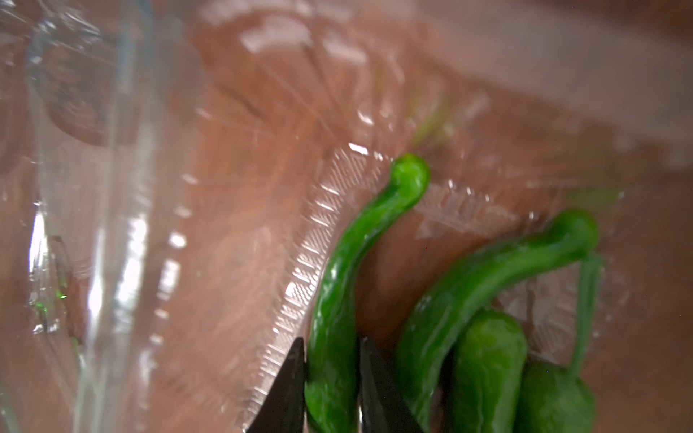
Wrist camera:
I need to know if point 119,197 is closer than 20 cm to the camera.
Yes.
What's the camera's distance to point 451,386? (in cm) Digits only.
7.8
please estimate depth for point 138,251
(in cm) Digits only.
10.9
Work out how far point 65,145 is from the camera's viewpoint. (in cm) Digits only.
10.8
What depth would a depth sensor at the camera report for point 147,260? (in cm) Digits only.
10.9
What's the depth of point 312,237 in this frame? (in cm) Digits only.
9.2
